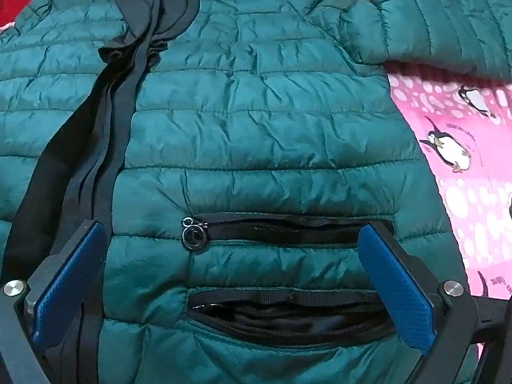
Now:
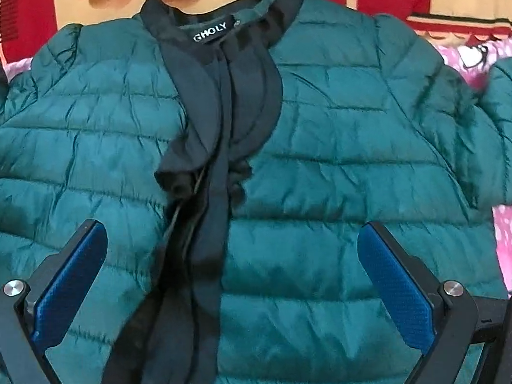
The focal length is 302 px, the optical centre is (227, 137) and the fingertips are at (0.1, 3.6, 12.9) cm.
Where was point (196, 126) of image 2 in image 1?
[133, 30]
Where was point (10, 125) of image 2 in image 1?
out of view
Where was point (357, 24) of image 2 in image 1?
out of view
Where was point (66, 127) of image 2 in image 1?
[40, 45]
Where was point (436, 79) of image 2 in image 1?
out of view
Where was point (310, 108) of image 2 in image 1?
[219, 15]
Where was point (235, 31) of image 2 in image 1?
out of view
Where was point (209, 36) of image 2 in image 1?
out of view
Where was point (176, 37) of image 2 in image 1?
out of view
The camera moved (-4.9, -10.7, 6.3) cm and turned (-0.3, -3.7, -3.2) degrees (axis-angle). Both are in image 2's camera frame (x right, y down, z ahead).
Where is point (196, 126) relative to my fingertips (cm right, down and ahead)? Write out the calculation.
Same point in image 1: (133, 30)
Lens distortion: too large to triangulate
Depth by eye: about 22.0 cm
Right of the camera = (x - centre x) * depth / focal length = (196 - 227) * 22.0 / 302 = -2.3 cm
Down from the camera = (y - centre y) * depth / focal length = (126 - 137) * 22.0 / 302 = -0.8 cm
Offset = (right, down, depth) - fingertips = (-2.3, -0.8, 22.0) - (0.1, 3.6, 12.9) = (-2.4, -4.4, 9.1) cm
Between the fingers? no
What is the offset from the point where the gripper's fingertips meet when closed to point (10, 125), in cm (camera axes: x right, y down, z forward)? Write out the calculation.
Same point in image 1: out of view, so can't triangulate
Depth by eye: about 23.0 cm
Right of the camera: about -20.4 cm
Down from the camera: about -1.2 cm
Offset = (right, down, depth) - fingertips = (-20.4, -1.2, 23.0) - (0.1, 3.6, 12.9) = (-20.5, -4.8, 10.1) cm
Between the fingers? no
